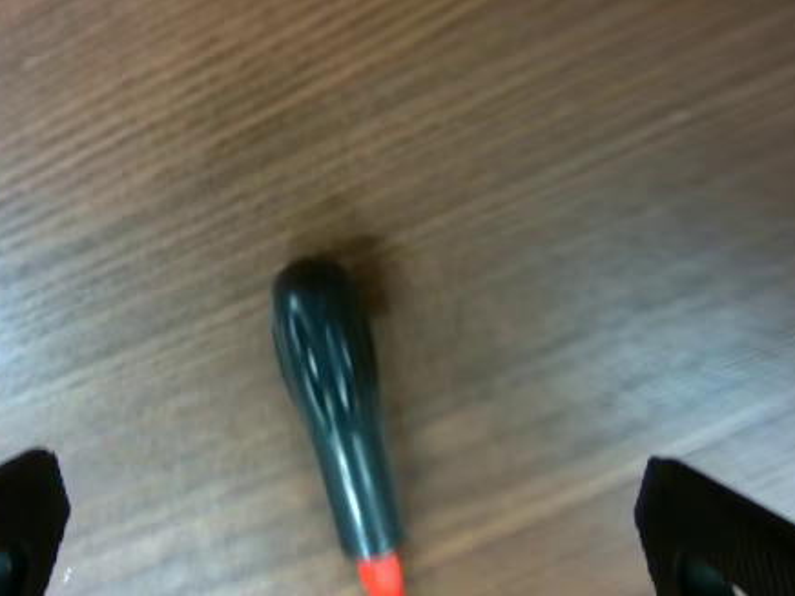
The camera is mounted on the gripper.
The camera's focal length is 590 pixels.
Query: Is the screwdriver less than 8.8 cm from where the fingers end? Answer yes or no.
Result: yes
